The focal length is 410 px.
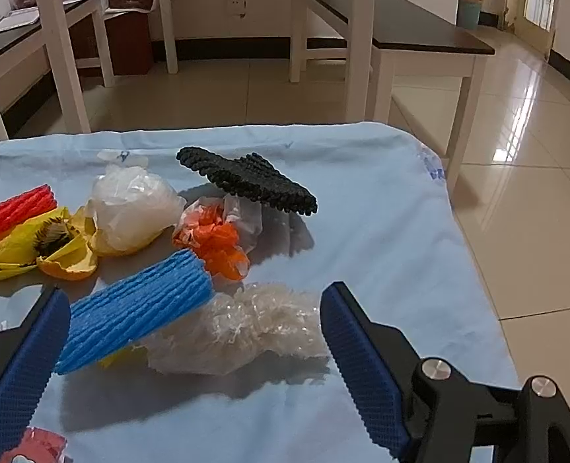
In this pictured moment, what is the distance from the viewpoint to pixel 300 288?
262mm

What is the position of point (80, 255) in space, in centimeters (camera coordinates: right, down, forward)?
(-14.0, 2.0, 25.5)

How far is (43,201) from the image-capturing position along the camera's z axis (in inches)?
10.15

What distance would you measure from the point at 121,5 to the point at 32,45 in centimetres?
69.5

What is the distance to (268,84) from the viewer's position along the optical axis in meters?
1.614

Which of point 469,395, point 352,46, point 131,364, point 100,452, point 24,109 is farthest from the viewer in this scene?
point 24,109

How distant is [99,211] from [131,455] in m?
0.152

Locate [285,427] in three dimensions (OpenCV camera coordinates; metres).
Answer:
(0.004, 0.101, 0.194)

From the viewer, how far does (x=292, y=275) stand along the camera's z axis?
271 mm

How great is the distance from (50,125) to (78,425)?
1.486 metres

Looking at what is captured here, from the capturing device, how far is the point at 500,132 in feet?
4.875

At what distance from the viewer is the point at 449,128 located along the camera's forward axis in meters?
1.451

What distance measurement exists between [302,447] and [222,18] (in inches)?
73.71

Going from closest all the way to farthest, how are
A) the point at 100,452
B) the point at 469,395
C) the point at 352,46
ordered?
the point at 469,395 → the point at 100,452 → the point at 352,46

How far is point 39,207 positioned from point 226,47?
5.693 ft

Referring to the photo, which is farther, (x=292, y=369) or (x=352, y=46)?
(x=352, y=46)

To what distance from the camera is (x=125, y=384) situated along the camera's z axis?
205mm

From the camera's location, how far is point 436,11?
1.715 m

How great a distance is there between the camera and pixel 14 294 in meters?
0.237

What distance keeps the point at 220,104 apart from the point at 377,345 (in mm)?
1499

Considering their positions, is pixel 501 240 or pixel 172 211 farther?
pixel 501 240

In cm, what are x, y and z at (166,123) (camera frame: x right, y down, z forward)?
(-42.0, -38.7, 137.1)
